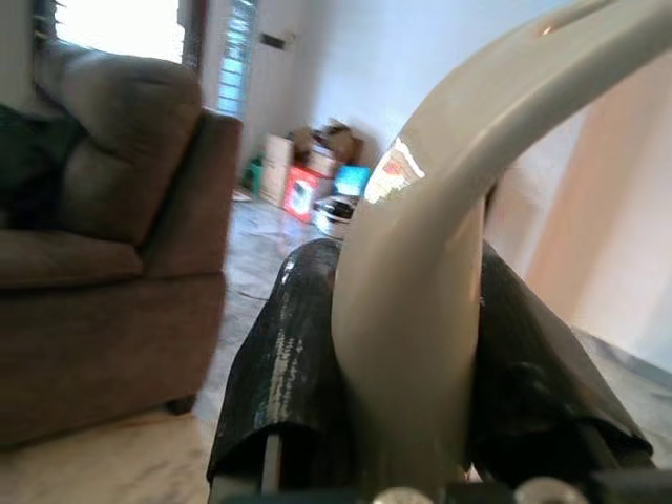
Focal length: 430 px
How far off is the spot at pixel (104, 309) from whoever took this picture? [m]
Roughly 0.87 meters.
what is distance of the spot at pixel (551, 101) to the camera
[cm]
It's about 7 centimeters away.
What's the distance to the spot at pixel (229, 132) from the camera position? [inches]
36 inches, roughly.
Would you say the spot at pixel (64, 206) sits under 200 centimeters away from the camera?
Yes
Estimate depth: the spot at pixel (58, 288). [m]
Maybe 0.82 meters.
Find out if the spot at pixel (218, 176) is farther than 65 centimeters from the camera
Yes
